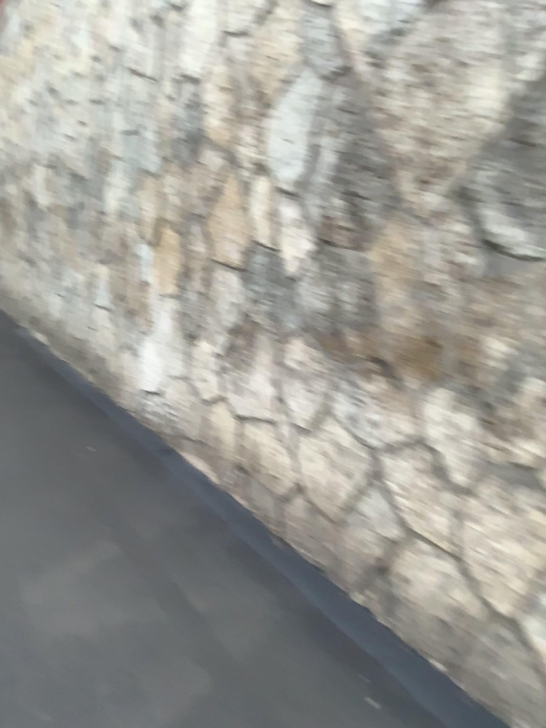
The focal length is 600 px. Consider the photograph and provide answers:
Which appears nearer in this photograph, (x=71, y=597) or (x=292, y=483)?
(x=71, y=597)

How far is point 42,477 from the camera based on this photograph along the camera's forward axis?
3479 millimetres

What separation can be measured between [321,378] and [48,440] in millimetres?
2360

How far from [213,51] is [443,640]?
9.17 feet

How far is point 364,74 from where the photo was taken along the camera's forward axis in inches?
81.9

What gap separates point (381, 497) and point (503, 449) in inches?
24.6

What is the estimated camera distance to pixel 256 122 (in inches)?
107

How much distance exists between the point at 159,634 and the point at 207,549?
59 cm

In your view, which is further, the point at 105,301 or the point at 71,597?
the point at 105,301

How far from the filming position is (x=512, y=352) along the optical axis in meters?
1.68

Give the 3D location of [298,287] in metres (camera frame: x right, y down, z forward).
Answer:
(0.11, -0.29, 2.57)

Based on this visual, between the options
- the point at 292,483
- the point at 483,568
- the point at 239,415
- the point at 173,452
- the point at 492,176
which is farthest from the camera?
the point at 173,452

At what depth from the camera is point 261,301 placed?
2.84 metres

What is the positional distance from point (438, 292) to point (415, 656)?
1.27m

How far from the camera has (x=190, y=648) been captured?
7.00 feet

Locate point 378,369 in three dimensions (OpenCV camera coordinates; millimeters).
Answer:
(387, 50, 2182)

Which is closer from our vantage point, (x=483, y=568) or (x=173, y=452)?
(x=483, y=568)

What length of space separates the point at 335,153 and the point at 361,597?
1729mm

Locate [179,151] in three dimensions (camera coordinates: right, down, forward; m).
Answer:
(-0.53, -1.18, 3.45)

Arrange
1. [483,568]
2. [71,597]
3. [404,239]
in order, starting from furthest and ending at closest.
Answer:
[71,597] > [404,239] > [483,568]

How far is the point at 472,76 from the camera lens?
1702mm

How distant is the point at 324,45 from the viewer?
2.25 metres

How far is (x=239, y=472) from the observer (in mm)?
3205
